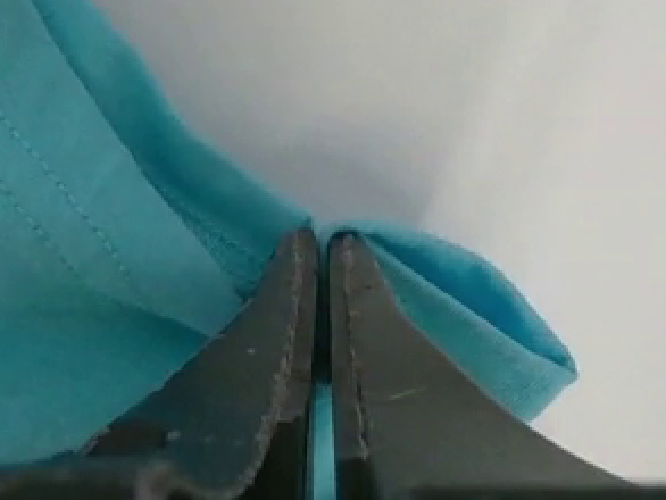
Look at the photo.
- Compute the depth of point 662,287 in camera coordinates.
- 0.252m.
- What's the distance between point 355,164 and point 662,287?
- 0.106m.
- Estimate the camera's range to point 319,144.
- 0.196m.
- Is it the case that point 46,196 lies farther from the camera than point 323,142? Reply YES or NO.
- NO.
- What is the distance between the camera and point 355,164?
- 0.200m.
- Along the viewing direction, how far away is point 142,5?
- 0.176m.
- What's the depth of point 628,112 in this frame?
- 0.247m.
